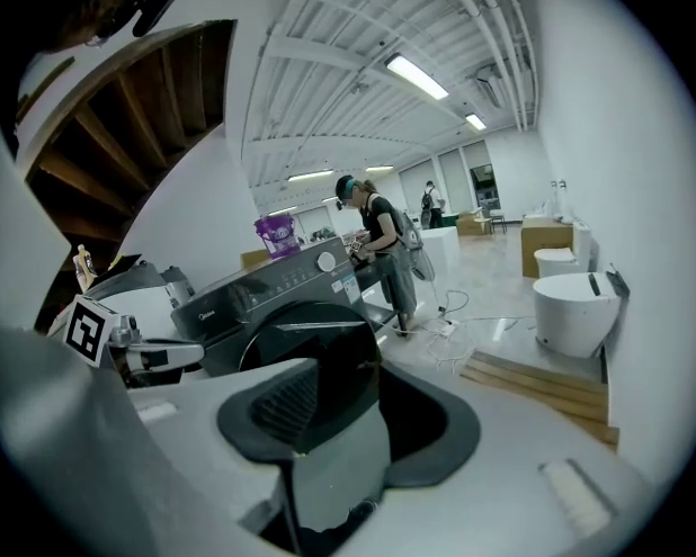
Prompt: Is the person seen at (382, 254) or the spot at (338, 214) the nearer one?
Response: The person seen at (382, 254) is nearer.

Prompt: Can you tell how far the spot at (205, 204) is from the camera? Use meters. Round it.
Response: Somewhere near 1.36 m.

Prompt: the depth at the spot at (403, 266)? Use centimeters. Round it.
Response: I'd say 140 cm.

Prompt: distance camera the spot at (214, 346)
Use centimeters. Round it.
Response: That's 39 cm.

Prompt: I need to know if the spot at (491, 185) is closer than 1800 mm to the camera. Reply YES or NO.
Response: NO

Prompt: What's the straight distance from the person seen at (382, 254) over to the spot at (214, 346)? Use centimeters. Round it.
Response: About 119 cm.

